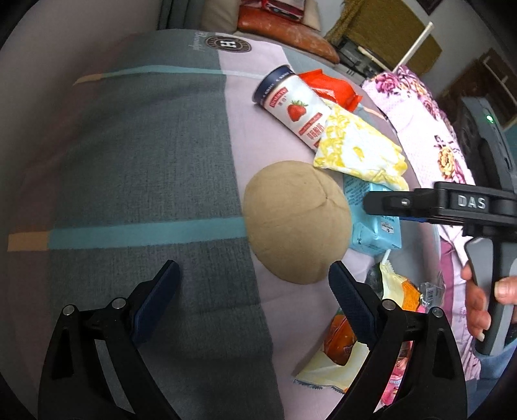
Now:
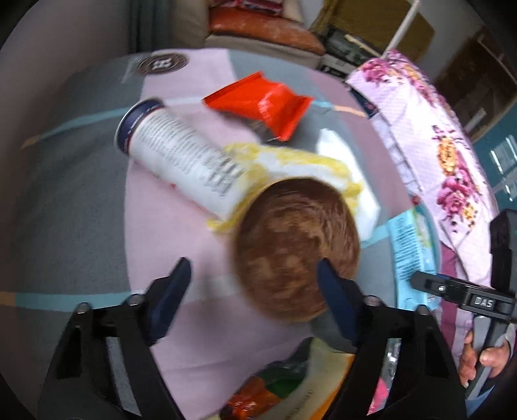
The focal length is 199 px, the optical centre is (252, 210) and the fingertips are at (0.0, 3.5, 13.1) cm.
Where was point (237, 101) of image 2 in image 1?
[312, 87]
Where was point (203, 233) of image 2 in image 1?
[306, 161]
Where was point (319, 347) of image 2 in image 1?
[385, 271]
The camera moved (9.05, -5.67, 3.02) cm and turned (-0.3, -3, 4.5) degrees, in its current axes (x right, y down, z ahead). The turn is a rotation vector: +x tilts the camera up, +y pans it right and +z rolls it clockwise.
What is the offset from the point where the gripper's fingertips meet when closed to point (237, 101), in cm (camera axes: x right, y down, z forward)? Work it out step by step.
In image 1: (312, 87)
Lens distortion: too large to triangulate
Depth ~ 17.8 cm
Right of the camera ~ -1.6 cm
Down from the camera ~ -10.9 cm
From the fingertips = (right, down, depth) - fingertips = (-1.6, -10.9, 17.8) - (0.0, 3.5, 13.1) = (-1.6, -14.4, 4.7) cm
Would closing now pinch that exact spot? no
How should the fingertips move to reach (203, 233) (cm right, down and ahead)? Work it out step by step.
In image 1: (306, 161)
Lens distortion: small
Corrected for the turn = (306, 161) rotated by (0.3, 3, -4.5) degrees = (313, 155)
Parallax in x = 313 - 203 = 110 px
Pixels from centre = 313 - 252 = 61 px
Depth = (focal length * move right - pixels from centre * move ahead) / parallax = (199 * 9.05 - 61 * 3.02) / 110 = (1800.95 - 184.22) / 110 = 1616.73 / 110 = 14.7 cm
Right of the camera ~ -3.8 cm
Down from the camera ~ 1.8 cm
From the fingertips = (right, down, depth) - fingertips = (-3.8, 1.8, 14.7) - (0.0, 3.5, 13.1) = (-3.8, -1.7, 1.6) cm
Would closing now pinch that exact spot? no
